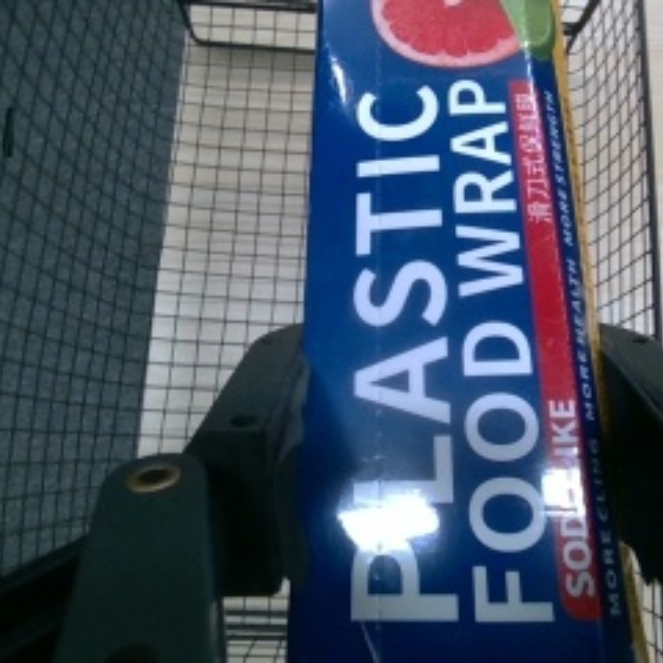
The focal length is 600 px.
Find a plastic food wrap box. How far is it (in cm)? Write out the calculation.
Pixel: (457, 343)
Endpoints: (305, 331), (581, 331)
Apparent size = 581 - 305 = 276 px
Real size ~ 4.1 cm
Distance = focal length * real size / apparent size = 600 * 4.1 / 276 = 8.9 cm
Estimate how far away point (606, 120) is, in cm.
40.4
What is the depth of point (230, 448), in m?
0.071
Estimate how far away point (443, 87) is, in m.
0.107
